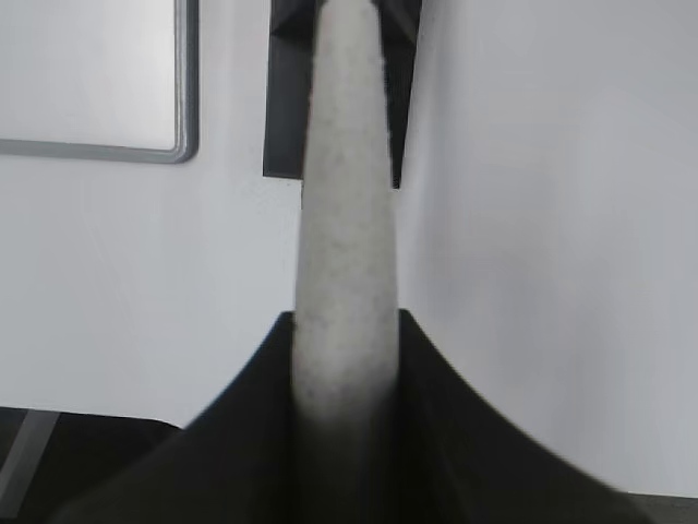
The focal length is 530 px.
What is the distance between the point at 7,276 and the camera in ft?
1.046

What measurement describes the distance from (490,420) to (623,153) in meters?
0.277

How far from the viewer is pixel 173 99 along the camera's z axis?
29.1 cm

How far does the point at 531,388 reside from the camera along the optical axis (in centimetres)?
34.2

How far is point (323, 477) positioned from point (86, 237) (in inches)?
10.71

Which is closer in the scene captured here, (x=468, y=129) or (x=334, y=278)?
(x=334, y=278)

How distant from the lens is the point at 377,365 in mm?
94

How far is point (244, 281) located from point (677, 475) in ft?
1.032

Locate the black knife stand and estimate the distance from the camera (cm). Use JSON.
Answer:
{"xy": [286, 109], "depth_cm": 29.6}

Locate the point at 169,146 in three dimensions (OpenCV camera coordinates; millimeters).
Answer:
(-100, -53, 297)

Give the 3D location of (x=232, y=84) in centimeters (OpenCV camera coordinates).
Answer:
(-6.5, -8.6, 29.5)

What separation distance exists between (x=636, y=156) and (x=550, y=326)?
111 millimetres

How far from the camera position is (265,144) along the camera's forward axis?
0.986ft

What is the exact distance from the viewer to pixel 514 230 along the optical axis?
317mm

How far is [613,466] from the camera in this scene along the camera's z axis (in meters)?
0.358

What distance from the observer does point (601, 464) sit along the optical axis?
35.7 centimetres

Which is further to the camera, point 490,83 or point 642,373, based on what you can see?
point 642,373

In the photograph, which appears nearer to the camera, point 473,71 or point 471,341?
point 473,71
